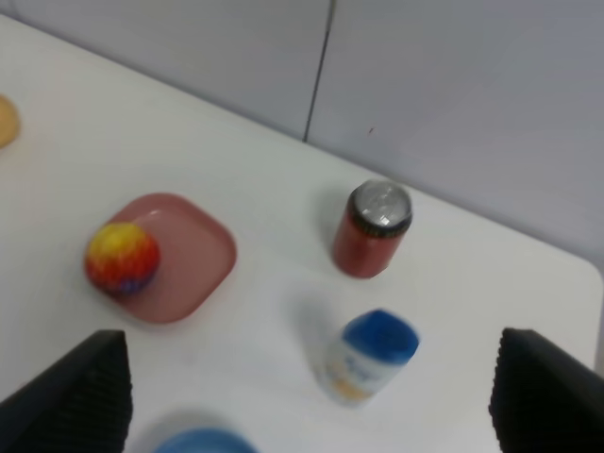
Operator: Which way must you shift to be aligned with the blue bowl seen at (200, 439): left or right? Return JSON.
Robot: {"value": "left"}
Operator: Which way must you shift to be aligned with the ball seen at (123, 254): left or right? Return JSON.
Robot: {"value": "left"}
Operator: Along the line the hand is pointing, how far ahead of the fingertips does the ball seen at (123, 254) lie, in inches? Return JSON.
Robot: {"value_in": 14.9}
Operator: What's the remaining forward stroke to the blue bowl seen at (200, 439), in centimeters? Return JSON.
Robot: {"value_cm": 27.0}
